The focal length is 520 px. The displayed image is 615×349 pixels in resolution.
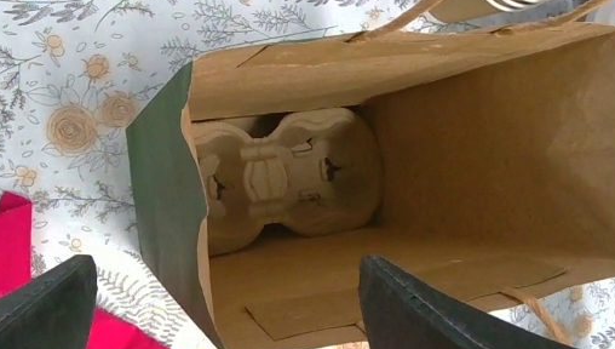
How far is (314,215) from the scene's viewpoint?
1.456ft

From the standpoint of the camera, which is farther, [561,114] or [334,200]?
[334,200]

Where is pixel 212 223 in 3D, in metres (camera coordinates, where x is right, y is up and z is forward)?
(-0.076, -0.039, 0.409)

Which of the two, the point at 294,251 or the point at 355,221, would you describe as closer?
the point at 294,251

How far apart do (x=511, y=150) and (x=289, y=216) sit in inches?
7.03

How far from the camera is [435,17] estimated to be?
538 mm

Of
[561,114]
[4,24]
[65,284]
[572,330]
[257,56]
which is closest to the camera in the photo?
[65,284]

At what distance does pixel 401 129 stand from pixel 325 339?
262 mm

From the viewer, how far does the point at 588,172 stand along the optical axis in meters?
0.284

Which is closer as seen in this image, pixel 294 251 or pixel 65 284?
pixel 65 284

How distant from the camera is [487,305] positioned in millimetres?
232

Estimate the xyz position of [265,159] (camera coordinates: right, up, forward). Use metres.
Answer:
(-0.035, 0.012, 0.423)

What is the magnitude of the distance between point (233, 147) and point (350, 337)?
0.240 m

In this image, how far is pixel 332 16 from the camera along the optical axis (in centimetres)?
50.3

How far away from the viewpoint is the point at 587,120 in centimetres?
28.1

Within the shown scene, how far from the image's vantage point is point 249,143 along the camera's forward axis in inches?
16.48

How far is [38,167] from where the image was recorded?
391 mm

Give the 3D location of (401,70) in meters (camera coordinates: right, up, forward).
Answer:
(0.052, 0.058, 0.306)

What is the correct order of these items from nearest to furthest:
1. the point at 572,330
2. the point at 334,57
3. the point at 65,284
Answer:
the point at 65,284 < the point at 334,57 < the point at 572,330

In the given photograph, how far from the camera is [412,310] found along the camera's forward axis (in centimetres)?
10.7

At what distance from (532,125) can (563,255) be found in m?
0.073

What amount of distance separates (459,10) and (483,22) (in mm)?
87

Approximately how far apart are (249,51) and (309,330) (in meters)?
0.110
